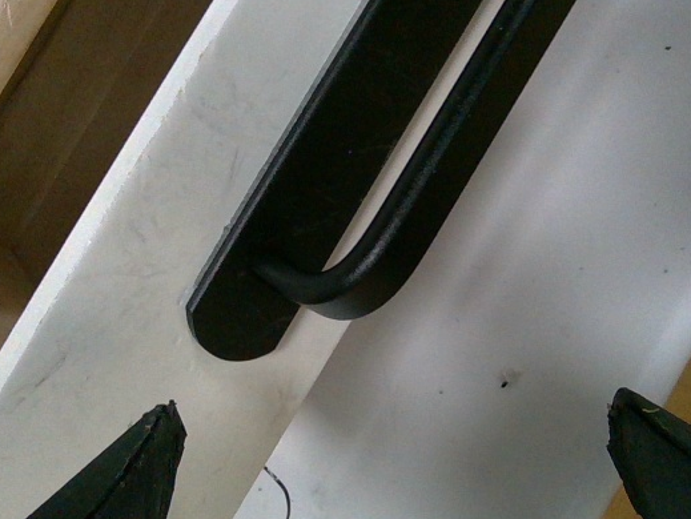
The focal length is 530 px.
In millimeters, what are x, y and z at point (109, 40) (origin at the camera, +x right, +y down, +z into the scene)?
(-124, -115, 280)

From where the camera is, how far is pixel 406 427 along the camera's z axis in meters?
0.26

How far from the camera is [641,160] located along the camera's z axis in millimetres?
247

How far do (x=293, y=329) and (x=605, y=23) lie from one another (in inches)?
10.16

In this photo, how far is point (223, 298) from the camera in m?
0.12

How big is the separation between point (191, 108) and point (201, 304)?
0.04 m

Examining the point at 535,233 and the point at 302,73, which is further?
the point at 535,233

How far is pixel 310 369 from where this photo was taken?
14.7 cm

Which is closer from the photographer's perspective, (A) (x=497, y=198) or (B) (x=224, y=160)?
(B) (x=224, y=160)

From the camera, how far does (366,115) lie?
0.12 metres

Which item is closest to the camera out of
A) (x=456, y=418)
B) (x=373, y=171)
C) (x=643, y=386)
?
(x=373, y=171)

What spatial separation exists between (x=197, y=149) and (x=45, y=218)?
0.23m

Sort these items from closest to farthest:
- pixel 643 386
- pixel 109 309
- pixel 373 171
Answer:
pixel 109 309
pixel 373 171
pixel 643 386

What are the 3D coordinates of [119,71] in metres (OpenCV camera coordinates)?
(-0.122, -0.102, 0.287)

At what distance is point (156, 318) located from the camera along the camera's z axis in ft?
0.36

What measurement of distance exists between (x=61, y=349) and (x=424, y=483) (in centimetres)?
19.1

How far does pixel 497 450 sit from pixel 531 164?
5.67 inches

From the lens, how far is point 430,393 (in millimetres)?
259

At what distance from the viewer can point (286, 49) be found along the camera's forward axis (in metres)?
0.11

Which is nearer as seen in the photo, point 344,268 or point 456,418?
point 344,268

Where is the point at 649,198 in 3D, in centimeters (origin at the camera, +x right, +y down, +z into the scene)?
(13.4, -2.7, 23.8)

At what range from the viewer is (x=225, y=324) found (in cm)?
11.9

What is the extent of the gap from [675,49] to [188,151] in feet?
0.84
